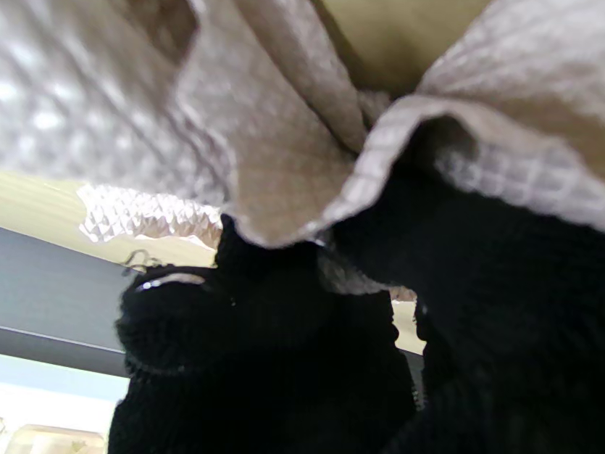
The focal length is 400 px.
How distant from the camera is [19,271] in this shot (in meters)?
0.467

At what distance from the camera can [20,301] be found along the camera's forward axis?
0.452 m

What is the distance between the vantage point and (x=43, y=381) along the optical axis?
0.428 m

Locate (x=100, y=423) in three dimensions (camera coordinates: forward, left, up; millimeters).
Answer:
(433, 210, -206)

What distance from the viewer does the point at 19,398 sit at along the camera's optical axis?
0.413 metres

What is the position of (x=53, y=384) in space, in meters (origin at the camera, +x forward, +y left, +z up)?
(0.430, 0.253, -0.161)

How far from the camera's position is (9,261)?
0.468 meters

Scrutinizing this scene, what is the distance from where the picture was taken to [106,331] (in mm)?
468

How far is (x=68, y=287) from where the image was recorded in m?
0.473

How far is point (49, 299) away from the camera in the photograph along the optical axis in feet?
1.512

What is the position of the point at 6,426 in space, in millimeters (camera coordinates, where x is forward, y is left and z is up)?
(400, 278, -189)

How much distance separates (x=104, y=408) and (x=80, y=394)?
29mm

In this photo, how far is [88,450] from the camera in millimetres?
418
